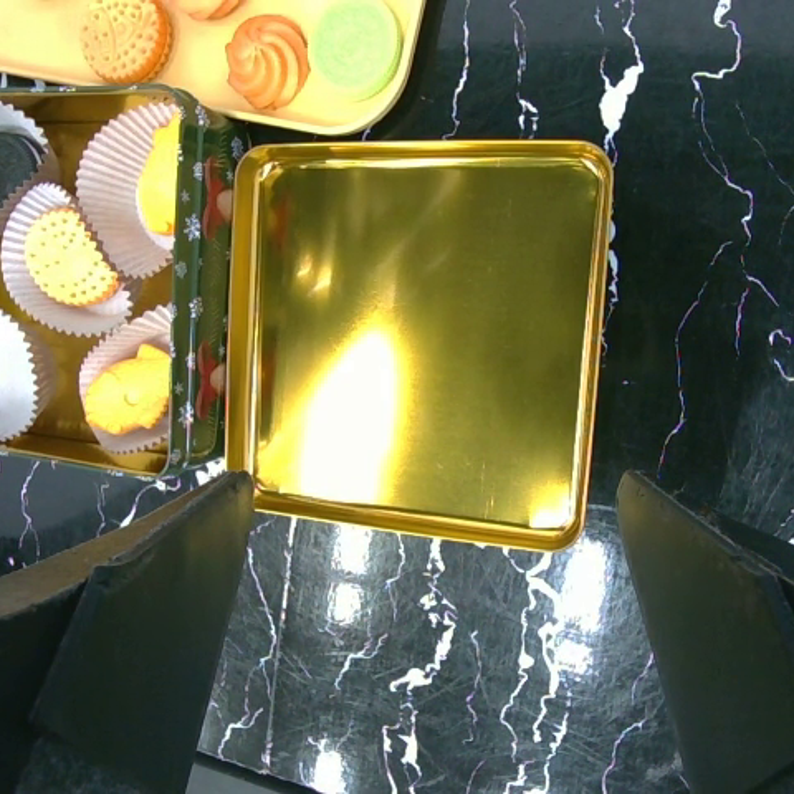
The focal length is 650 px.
Question: Along the approach direction, how far must the gripper still advance to reach the black cookie at pixel <5, 157> in metres?
Answer: 0.230 m

Question: which closer to fingertip, the gold tin at pixel <420, 282> or the orange cookie at pixel <126, 33>
Answer: the gold tin

Question: Quick check: fingertips to the orange tray at pixel <20, 37>, along the approach axis, how far in metres?
Answer: 0.289 m

Question: Does the black cookie at pixel <5, 157> lie on the left-hand or right-hand side of the gripper?
Answer: left

Question: Does the orange tray at pixel <20, 37> appear on the left or right relative to the tool tip?
Answer: left

